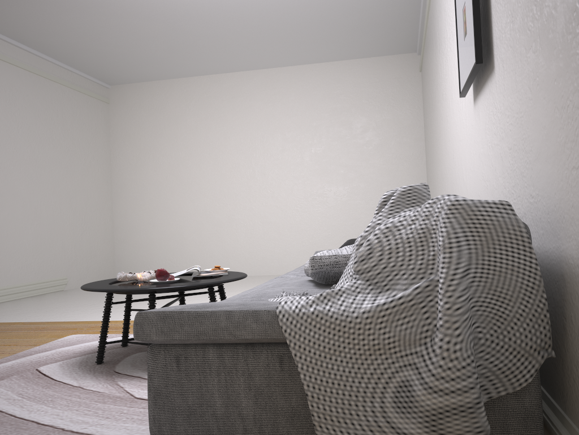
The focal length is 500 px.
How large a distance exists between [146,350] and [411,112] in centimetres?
557

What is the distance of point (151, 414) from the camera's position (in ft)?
4.70

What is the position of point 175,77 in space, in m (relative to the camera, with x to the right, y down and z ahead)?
(-2.16, -2.25, 8.06)

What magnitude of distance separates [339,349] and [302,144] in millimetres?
6595

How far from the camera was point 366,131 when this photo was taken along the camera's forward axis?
7536 millimetres

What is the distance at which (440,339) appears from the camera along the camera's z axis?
3.85 feet

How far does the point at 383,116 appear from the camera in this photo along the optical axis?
24.6 ft

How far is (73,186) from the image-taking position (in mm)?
7311

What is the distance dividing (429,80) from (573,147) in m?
4.89

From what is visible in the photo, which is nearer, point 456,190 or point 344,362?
point 344,362

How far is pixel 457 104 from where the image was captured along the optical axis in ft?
10.8

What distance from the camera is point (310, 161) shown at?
7.69 m

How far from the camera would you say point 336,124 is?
7617mm

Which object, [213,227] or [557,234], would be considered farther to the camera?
[213,227]

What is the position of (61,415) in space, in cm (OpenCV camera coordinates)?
(-98, 78, 199)

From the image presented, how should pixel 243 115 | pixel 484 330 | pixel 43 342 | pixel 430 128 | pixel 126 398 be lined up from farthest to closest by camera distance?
pixel 243 115 > pixel 430 128 > pixel 43 342 > pixel 126 398 > pixel 484 330

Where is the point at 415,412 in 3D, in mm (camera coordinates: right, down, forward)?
(247, 453, 1169)

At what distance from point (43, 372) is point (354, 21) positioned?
5.18 metres

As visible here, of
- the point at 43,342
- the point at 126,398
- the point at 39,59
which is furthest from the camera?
the point at 39,59

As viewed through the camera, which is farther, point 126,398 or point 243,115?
point 243,115

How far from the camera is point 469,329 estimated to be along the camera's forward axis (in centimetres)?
119

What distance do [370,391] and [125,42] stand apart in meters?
6.39

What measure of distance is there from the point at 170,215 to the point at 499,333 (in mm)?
7368
